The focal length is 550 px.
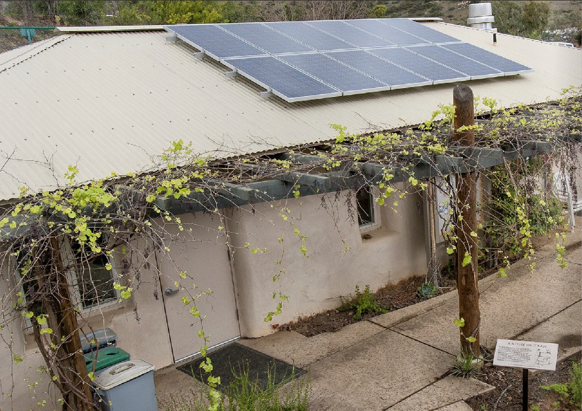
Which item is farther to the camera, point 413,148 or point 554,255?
point 554,255

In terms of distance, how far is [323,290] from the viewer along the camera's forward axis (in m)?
8.61

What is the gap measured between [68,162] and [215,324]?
3185mm

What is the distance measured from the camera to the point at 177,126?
6719mm

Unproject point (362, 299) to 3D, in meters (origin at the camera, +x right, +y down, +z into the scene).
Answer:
(1.14, 1.50, 8.70)

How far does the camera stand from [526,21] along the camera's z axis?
3203 centimetres

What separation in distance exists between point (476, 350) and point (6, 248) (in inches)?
207

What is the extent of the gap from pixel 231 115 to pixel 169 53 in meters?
2.17

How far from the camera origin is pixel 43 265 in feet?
14.7

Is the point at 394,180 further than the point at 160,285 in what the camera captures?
No

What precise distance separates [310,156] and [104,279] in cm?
306

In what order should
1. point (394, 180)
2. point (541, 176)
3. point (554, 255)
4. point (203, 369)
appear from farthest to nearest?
1. point (554, 255)
2. point (541, 176)
3. point (203, 369)
4. point (394, 180)

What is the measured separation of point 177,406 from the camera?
6125 millimetres

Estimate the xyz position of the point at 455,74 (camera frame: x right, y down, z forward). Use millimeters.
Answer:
(2875, -2297, 9578)

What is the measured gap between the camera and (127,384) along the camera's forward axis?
555cm

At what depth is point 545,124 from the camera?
6.22 meters

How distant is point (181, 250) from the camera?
7188 millimetres

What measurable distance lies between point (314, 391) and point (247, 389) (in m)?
0.86

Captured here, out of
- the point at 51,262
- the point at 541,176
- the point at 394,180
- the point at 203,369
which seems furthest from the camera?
the point at 541,176

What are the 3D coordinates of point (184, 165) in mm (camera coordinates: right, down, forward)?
(-1025, -381, 5266)

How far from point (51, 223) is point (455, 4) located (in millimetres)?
38505

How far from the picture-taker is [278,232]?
7.95 m

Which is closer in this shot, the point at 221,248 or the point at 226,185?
the point at 226,185
